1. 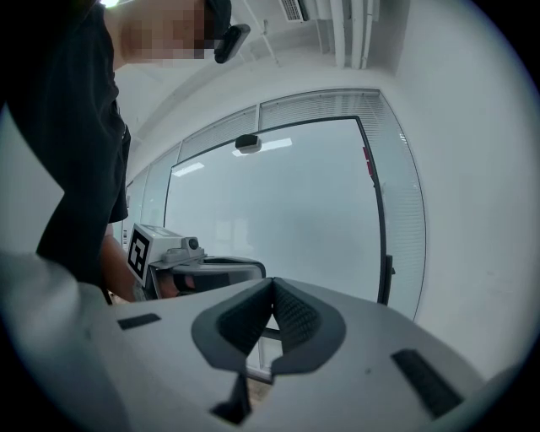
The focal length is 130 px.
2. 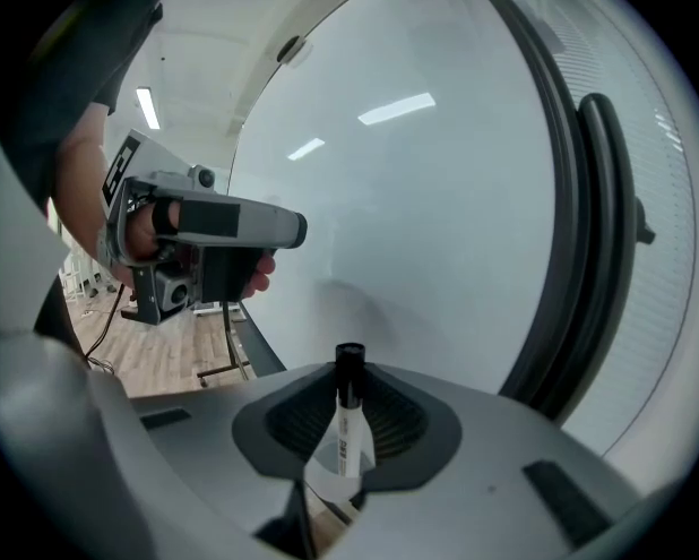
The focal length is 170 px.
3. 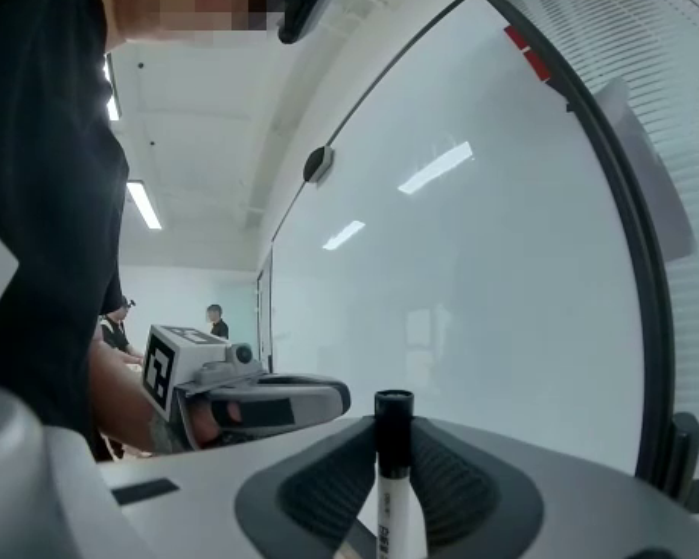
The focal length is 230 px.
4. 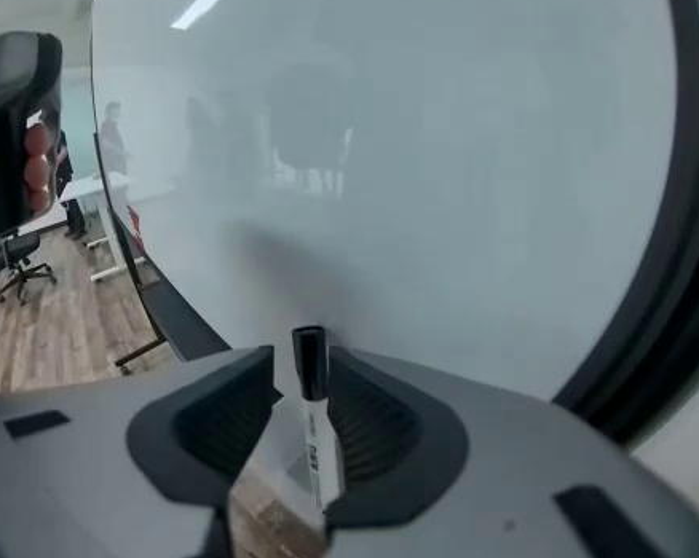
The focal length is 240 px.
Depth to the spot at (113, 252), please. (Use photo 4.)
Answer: Maybe 1662 mm.
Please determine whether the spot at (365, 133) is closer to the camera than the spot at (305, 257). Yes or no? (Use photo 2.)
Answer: yes
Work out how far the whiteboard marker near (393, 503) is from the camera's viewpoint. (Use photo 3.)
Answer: It's about 90 mm away.
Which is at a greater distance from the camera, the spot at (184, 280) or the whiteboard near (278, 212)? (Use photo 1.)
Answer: The whiteboard near (278, 212).
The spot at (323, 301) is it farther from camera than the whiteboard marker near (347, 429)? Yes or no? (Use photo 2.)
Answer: yes
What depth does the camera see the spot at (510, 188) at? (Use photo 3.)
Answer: 175 mm from the camera.
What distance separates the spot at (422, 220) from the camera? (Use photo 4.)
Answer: Somewhere near 87 mm.
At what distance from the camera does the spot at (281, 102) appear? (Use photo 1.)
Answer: The depth is 943 mm.
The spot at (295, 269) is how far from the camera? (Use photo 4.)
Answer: That's 138 mm.
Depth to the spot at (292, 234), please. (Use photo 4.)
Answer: 127 mm.
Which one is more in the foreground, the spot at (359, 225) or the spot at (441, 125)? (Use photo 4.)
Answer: Closer: the spot at (441, 125)
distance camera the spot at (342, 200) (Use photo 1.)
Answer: It's roughly 429 mm from the lens.
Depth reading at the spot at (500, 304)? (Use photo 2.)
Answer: 75 mm.
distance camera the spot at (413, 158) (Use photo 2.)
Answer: Estimated at 106 mm.
